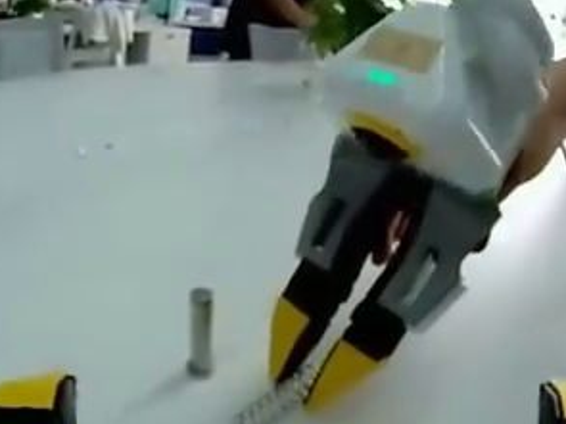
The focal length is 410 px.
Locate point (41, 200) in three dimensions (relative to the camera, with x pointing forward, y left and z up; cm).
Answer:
(36.0, 24.5, 0.9)

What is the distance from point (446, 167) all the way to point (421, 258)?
50 millimetres

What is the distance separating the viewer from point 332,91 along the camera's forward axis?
0.426ft

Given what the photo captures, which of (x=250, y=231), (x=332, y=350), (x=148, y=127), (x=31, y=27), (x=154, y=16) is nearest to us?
(x=332, y=350)

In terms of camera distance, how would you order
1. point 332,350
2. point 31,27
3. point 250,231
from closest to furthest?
point 332,350 → point 250,231 → point 31,27

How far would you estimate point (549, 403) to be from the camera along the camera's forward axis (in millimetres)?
84

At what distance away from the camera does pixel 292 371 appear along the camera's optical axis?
20.1cm

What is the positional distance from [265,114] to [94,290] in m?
0.565

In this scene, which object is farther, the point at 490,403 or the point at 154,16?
the point at 154,16

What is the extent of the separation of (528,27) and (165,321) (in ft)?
0.822

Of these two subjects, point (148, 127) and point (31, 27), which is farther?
point (31, 27)

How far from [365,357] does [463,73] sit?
125 mm

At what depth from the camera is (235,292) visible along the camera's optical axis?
0.290 meters

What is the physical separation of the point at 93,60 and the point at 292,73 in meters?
1.833

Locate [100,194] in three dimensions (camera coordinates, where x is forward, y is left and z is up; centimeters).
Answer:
(39.0, 18.8, 1.6)

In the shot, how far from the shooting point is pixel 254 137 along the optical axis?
2.062 feet

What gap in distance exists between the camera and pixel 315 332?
0.647 feet

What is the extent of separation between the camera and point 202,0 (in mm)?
4533

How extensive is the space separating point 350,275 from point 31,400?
0.151m

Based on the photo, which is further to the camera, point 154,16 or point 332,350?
point 154,16

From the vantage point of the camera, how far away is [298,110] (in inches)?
32.78

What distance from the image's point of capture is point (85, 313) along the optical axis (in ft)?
0.801

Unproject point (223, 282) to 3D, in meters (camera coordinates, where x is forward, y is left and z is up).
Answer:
(0.299, 0.045, -0.053)
